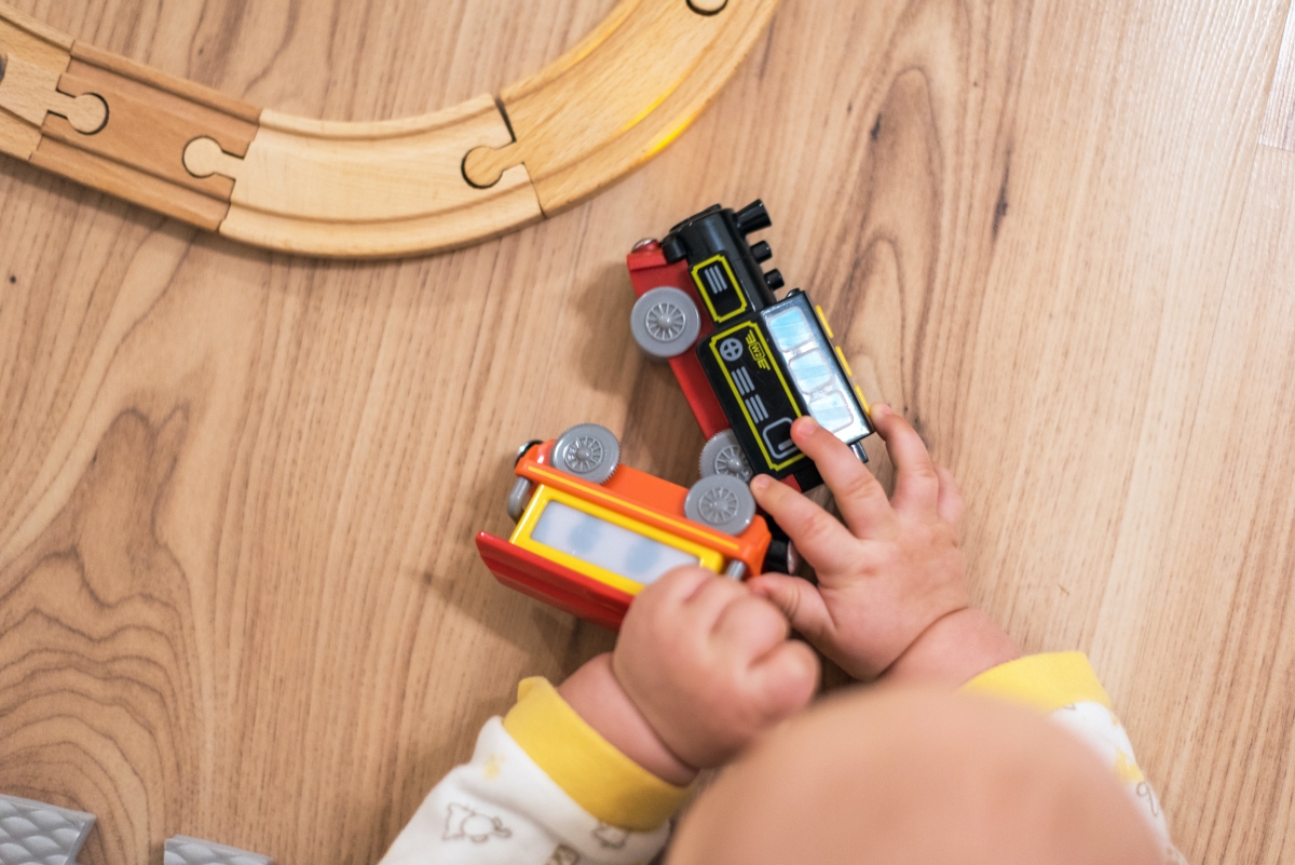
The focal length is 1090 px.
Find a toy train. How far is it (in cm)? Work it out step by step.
Location: (730, 403)
Edges: (562, 609), (779, 274)
Span in the image = √((779 − 562)² + (609 − 274)²) = 399 px
True span ≈ 11.4 cm
Distance = focal length × true span ÷ span in the image = 1090 × 11.4 ÷ 399 = 31.1 cm
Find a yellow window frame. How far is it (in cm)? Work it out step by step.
Location: (603, 515)
Edges: (518, 521), (723, 565)
Span in the image = √((723 − 518)² + (565 − 521)²) = 210 px
True span ≈ 5.9 cm
Distance = focal length × true span ÷ span in the image = 1090 × 5.9 ÷ 210 = 30.6 cm
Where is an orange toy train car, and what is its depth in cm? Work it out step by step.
Location: (614, 527)
Edges: (481, 532), (766, 530)
Span in the image = √((766 − 481)² + (532 − 530)²) = 285 px
True span ≈ 8.0 cm
Distance = focal length × true span ÷ span in the image = 1090 × 8.0 ÷ 285 = 30.6 cm
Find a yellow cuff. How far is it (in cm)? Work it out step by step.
Location: (588, 761)
Edges: (517, 703), (662, 823)
Span in the image = √((662 − 517)² + (823 − 703)²) = 188 px
True span ≈ 5.0 cm
Distance = focal length × true span ÷ span in the image = 1090 × 5.0 ÷ 188 = 29.0 cm
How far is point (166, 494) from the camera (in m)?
0.346
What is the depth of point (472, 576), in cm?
34.2
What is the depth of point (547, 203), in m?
0.334
